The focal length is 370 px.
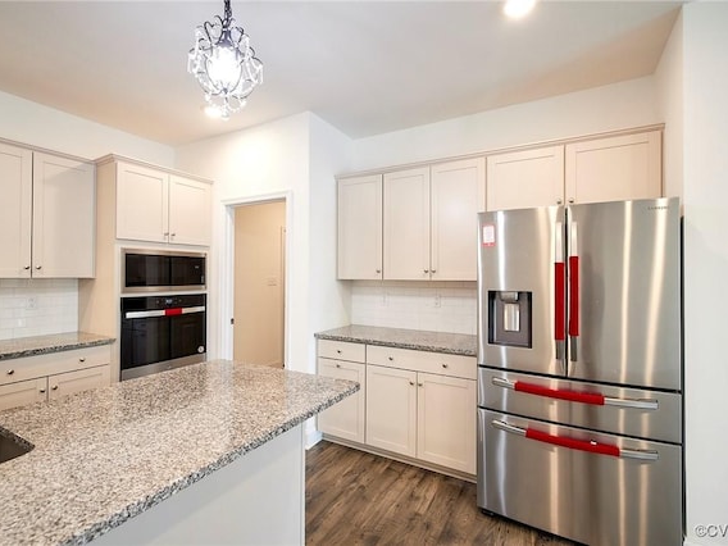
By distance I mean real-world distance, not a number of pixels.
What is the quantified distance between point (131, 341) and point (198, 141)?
6.94ft

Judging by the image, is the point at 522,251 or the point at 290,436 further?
the point at 522,251

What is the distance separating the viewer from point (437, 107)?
3035 millimetres

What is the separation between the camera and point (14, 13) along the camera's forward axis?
1.94 metres

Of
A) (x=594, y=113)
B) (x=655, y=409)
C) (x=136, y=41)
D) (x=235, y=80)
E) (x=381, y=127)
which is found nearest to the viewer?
(x=235, y=80)

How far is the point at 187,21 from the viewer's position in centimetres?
200

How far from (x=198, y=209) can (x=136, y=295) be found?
0.98m

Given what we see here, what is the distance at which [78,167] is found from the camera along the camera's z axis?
2.96 metres

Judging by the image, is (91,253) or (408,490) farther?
(91,253)

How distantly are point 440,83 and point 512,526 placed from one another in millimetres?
2929

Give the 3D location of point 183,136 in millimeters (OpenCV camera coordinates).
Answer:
(-1815, -1376, 3686)

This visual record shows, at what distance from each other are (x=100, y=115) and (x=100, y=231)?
107 cm

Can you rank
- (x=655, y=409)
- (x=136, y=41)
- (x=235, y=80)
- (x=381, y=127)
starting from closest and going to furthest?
(x=235, y=80)
(x=655, y=409)
(x=136, y=41)
(x=381, y=127)

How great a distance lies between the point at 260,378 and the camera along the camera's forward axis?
5.76 feet

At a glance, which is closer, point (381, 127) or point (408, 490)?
point (408, 490)

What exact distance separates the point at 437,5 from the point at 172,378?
7.53 ft

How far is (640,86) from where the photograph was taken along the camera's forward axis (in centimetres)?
258

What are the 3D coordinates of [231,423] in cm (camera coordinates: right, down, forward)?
(-45, 51, 123)

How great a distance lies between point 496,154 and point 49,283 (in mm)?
3707

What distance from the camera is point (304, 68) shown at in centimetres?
246

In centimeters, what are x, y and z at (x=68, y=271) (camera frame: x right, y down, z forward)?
(-232, -2, 288)

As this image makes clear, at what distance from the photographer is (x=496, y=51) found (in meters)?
2.28

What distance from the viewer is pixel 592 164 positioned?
7.93ft
